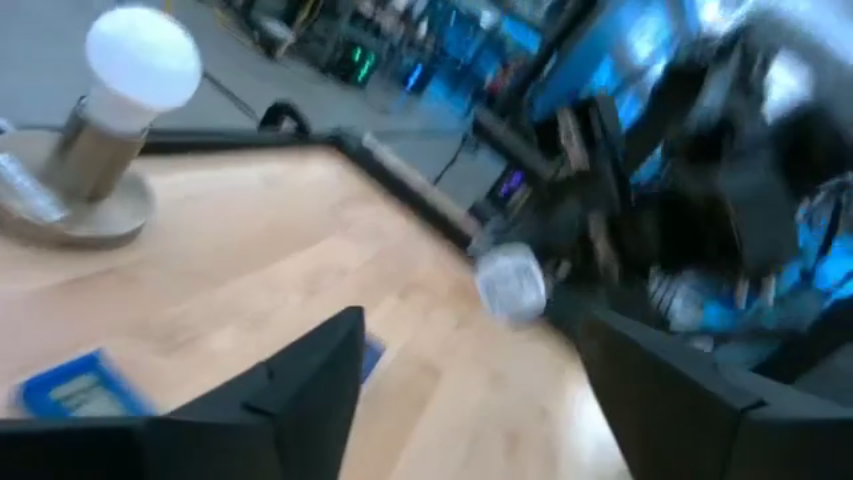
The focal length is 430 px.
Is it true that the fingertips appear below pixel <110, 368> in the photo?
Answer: No.
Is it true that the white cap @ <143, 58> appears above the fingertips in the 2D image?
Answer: Yes.
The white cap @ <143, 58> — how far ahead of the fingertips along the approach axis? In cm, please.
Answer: The white cap @ <143, 58> is 16.8 centimeters ahead.
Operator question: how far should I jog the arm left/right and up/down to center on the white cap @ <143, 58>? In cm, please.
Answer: Go 17.4 centimeters to the left and 7.2 centimeters up.
